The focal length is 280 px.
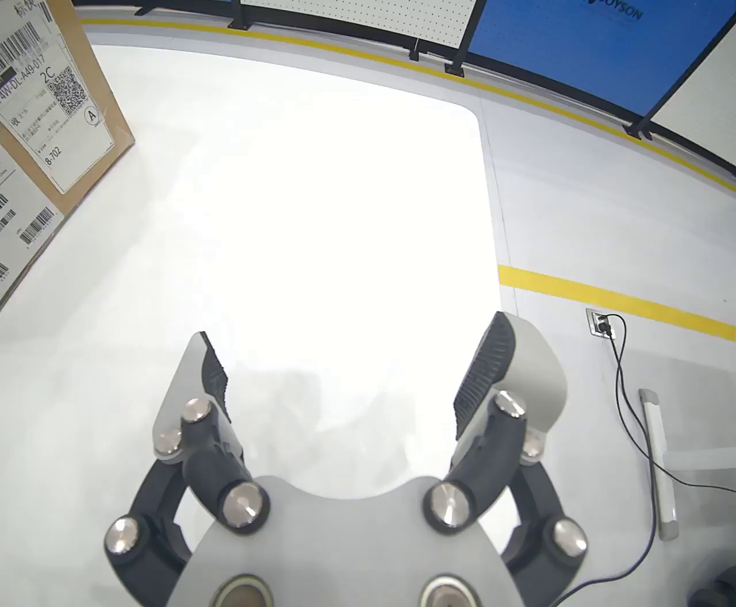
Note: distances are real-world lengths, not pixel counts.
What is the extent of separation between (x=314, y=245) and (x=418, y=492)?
0.674ft

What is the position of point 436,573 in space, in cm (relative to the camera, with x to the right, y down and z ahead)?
(1.3, 4.8, 4.8)

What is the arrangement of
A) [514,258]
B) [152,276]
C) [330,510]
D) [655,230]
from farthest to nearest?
[655,230] → [514,258] → [152,276] → [330,510]

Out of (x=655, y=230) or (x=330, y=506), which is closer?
(x=330, y=506)

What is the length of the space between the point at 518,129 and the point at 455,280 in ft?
6.423

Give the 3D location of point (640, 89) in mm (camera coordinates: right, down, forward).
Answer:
(1973, -1519, 1698)

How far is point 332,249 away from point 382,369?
10.8cm

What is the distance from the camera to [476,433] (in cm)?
7.3

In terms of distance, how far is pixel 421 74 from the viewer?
173.1 cm

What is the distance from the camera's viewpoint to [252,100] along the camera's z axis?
30.4 centimetres

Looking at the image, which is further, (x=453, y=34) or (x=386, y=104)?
(x=453, y=34)

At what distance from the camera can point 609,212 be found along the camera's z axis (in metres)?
1.431

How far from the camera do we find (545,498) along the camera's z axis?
7.3 cm

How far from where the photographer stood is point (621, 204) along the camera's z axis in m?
1.485

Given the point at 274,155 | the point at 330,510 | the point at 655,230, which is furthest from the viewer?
the point at 655,230

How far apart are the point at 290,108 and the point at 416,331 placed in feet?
0.953

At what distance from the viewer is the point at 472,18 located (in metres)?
1.571

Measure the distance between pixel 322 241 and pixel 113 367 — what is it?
17.2 cm

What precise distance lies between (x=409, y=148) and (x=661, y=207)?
224.4 centimetres

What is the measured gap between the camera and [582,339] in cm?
102.6

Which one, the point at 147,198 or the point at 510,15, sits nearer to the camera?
the point at 147,198

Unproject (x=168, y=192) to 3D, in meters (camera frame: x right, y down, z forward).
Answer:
(-0.169, -0.097, 0.236)

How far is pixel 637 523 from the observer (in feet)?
2.495
